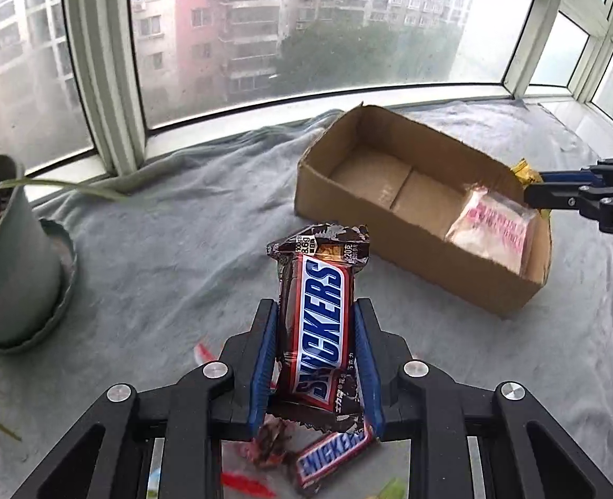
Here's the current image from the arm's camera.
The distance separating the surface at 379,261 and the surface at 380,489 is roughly 203 mm.
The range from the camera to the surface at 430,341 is 256 mm.
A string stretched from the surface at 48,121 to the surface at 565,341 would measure 627 mm.
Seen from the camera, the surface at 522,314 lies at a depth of 277 mm.
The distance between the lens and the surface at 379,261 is 302 mm.
